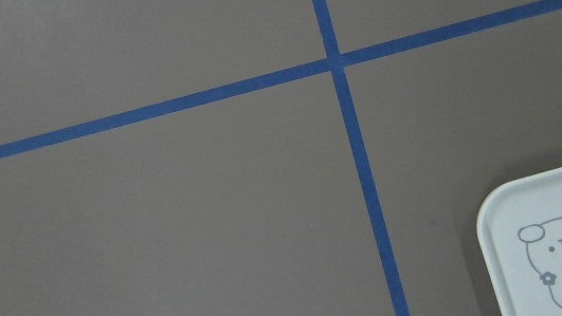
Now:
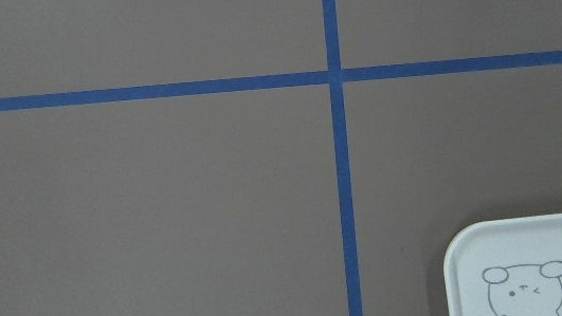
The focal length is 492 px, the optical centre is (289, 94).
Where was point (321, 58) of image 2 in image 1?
[318, 47]
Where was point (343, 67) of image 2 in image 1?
[341, 51]
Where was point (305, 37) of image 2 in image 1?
[298, 29]
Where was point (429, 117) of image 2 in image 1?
[436, 87]
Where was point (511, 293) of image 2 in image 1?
[551, 248]
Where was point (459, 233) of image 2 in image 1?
[488, 197]
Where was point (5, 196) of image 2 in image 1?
[34, 236]
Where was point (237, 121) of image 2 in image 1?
[246, 123]
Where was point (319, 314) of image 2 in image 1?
[360, 301]
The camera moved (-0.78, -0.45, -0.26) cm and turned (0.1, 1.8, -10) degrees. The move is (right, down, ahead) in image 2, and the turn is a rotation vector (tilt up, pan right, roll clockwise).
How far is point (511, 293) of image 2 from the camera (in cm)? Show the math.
Same point in image 1: (551, 248)
Lens distortion: small
Without the rotation = (551, 248) rotated by (-0.1, -1.8, 10) degrees = (502, 288)
Shift in x = 502 - 511 = -9 px, too small to triangulate
Depth by eye ≈ 35.2 cm
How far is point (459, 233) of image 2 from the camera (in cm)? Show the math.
Same point in image 1: (488, 197)
Lens distortion: small
Without the rotation = (488, 197) rotated by (-0.1, -1.8, 10) degrees = (450, 228)
Shift in x = 450 - 459 = -9 px, too small to triangulate
Depth by eye ≈ 34.8 cm
